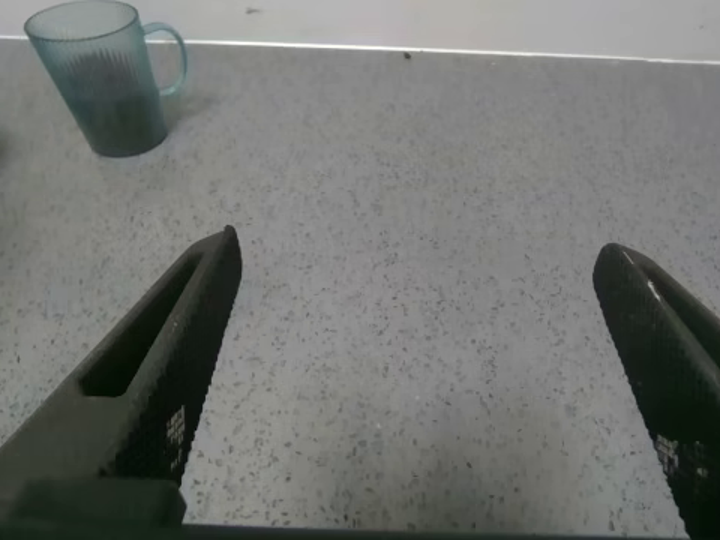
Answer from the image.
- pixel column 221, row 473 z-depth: 26cm.
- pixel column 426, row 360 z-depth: 30cm.
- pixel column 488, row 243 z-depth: 38cm.
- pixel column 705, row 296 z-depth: 34cm.
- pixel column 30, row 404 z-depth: 29cm.
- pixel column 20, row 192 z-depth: 42cm.
